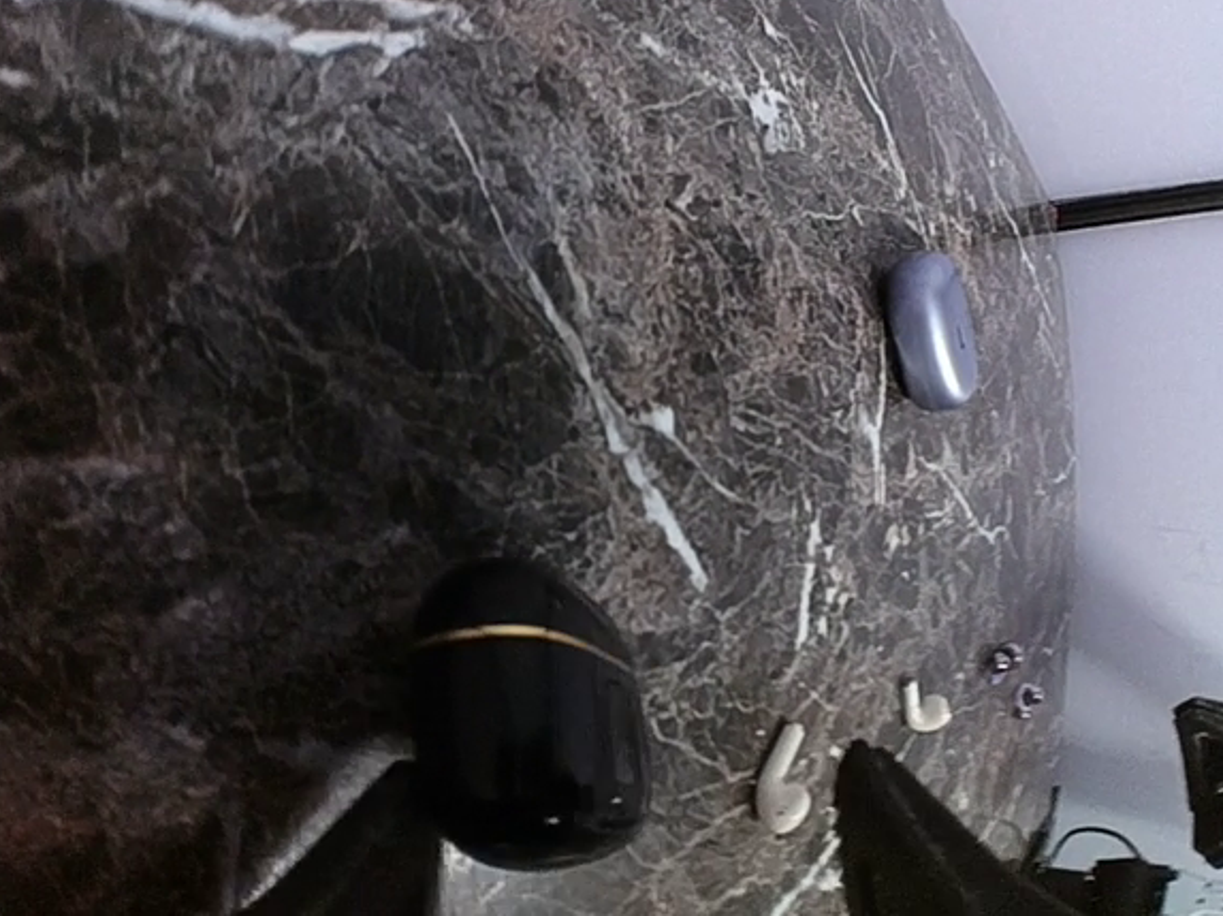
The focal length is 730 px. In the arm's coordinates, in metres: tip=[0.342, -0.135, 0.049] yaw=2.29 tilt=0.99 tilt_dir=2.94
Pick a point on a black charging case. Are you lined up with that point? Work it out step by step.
Black charging case: pixel (526, 714)
Going straight down, the gripper lands at: (625, 790)
Error right in the image ≈ -0.011 m
Error up in the image ≈ 0.013 m
Image right, in the arm's axes = (cos(yaw), sin(yaw)) = (cos(2.29), sin(2.29)) = (-0.659, 0.752)
Image up, in the arm's axes = (-sin(yaw), cos(yaw)) = (-0.752, -0.659)
Move = error right × image right + error up × image up = -0.011 × (-0.659, 0.752) + 0.013 × (-0.752, -0.659) = (-0.003, -0.017) m
New position = tip + move = (0.342, -0.135) + (-0.003, -0.017) = (0.339, -0.152) m
Length of the move = √((-0.003)² + (-0.017)²) = 0.017 m
Lined up (within 0.02 m)? 0.017 < 0.02, so yes
